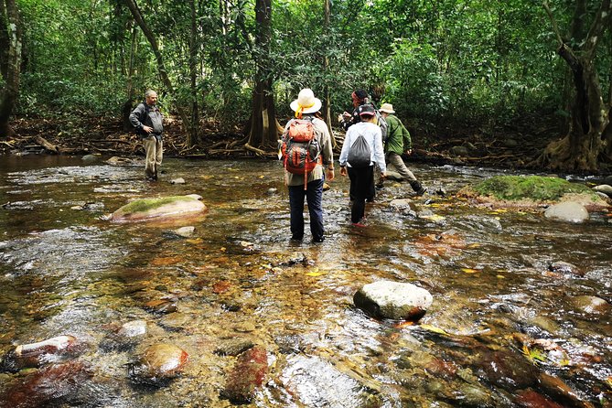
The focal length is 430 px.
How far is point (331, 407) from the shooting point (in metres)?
2.72

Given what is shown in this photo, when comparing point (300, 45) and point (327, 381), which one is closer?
point (327, 381)

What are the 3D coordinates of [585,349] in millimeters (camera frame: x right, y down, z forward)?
(2187, 1143, 3408)

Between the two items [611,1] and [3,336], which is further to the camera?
[611,1]

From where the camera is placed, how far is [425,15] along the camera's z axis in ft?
60.9

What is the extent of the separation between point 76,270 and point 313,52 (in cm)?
1148

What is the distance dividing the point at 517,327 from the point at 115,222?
20.0 ft

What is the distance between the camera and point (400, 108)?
17812 millimetres

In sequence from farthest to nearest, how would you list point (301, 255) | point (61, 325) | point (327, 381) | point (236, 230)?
point (236, 230), point (301, 255), point (61, 325), point (327, 381)

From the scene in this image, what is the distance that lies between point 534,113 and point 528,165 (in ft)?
16.1

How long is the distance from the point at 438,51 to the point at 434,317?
52.5 ft

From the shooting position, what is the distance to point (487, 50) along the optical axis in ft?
55.5

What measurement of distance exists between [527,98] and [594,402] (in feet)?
61.5

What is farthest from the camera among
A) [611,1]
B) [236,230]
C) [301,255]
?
[611,1]

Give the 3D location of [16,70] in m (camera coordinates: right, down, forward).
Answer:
(-11.09, -5.09, 16.62)

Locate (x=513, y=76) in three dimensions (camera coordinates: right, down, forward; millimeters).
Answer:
(8274, -5085, 17328)

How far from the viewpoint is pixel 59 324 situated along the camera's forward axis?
3.69 meters

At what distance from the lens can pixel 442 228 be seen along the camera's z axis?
7.12 m

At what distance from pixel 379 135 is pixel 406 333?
13.0 ft

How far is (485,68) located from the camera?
53.7 feet

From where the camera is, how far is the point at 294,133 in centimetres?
572

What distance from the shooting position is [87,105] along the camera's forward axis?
66.6 feet

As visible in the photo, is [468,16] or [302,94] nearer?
[302,94]
